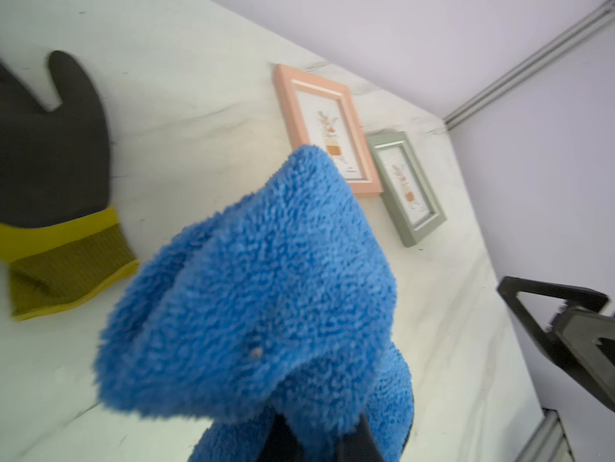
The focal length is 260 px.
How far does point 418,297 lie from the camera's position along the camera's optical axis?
0.415 metres

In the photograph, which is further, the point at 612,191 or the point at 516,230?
the point at 516,230

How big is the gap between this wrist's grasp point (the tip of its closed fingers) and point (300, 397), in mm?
44

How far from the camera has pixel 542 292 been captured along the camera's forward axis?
0.660 feet

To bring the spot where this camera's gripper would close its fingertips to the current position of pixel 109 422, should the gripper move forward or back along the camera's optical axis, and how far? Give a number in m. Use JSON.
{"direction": "forward", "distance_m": 0.097}

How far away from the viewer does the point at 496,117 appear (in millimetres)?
627

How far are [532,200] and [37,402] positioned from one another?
82.3 centimetres

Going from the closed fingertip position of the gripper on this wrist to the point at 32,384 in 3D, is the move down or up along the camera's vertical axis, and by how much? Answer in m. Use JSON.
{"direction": "down", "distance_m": 0.044}

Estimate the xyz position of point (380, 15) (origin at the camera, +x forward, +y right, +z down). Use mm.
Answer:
(441, 130, -354)

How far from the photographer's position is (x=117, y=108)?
25.7cm

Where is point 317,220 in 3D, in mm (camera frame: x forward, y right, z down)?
(62, 3, -2)

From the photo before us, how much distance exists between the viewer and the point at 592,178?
49.2cm

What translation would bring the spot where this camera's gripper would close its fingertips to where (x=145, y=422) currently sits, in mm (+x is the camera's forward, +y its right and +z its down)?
(106, -126, 84)

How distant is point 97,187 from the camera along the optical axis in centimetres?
21.4

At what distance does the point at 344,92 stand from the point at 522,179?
0.485m

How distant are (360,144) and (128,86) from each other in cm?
31.5

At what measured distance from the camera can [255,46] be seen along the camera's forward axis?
388 millimetres

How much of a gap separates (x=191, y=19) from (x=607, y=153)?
2.525ft

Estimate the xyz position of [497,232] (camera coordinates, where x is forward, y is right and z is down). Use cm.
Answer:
(63.2, 48.8, 0.4)

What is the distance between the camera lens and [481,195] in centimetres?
65.9

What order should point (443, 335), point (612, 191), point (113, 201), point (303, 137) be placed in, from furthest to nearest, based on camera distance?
1. point (612, 191)
2. point (443, 335)
3. point (303, 137)
4. point (113, 201)

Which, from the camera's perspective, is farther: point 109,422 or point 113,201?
point 113,201

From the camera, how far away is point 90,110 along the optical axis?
0.222 m

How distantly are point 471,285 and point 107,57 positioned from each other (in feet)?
2.150

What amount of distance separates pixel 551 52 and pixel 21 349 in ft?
3.013

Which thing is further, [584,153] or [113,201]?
[584,153]

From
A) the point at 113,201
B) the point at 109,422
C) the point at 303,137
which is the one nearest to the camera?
the point at 109,422
